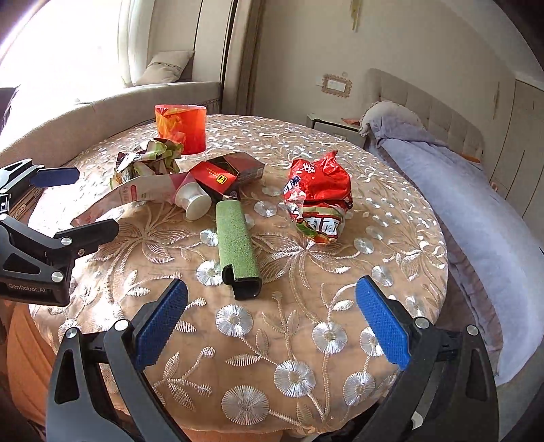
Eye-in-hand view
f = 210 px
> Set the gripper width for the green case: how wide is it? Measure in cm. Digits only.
2.4
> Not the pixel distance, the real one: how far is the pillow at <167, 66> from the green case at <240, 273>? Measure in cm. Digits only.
163.3
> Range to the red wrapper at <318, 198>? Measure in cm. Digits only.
18.9
